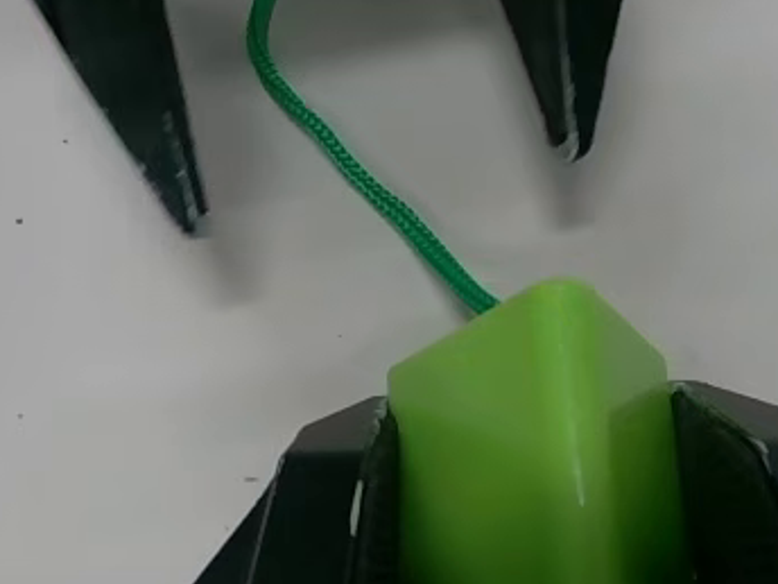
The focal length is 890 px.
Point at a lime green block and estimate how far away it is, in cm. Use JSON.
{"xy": [532, 417], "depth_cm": 8.1}
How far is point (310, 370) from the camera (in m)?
0.109
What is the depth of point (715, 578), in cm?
8.2
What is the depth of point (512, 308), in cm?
8.5
